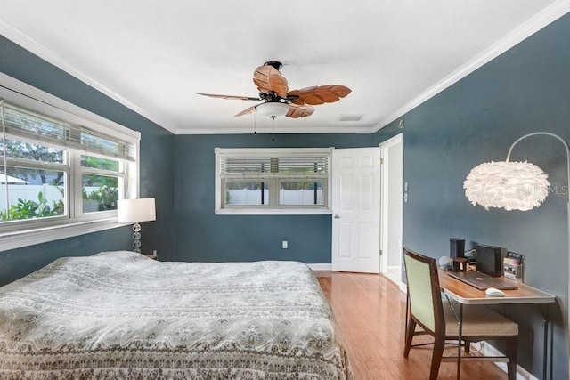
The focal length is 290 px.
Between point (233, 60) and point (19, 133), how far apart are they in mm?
1661

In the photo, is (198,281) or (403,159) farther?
(403,159)

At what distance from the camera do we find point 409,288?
2.39 metres

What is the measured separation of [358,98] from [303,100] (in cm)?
136

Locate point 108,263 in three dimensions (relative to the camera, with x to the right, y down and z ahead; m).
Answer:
(-1.43, 0.60, 2.35)

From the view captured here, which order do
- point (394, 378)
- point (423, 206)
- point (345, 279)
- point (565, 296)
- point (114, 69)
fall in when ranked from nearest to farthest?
point (565, 296) < point (394, 378) < point (114, 69) < point (423, 206) < point (345, 279)

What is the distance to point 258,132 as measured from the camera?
16.6 ft

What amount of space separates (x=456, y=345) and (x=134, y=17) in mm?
3553

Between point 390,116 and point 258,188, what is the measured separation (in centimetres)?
246

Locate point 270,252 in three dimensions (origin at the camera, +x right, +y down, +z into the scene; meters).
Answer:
(-0.26, 1.09, 5.09)

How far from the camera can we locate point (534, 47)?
195cm

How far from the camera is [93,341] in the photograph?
138 cm

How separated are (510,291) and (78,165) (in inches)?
144

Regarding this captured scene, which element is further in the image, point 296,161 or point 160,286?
point 296,161

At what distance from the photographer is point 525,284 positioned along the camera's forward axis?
2031 mm

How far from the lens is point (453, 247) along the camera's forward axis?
99.2 inches

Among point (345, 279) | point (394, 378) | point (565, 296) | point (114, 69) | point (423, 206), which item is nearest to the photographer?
point (565, 296)

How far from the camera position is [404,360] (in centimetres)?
234

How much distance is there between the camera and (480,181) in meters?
1.91

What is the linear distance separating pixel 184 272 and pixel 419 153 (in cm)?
294

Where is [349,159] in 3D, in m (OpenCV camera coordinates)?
(1.08, -0.51, 4.87)

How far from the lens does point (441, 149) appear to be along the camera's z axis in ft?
10.00
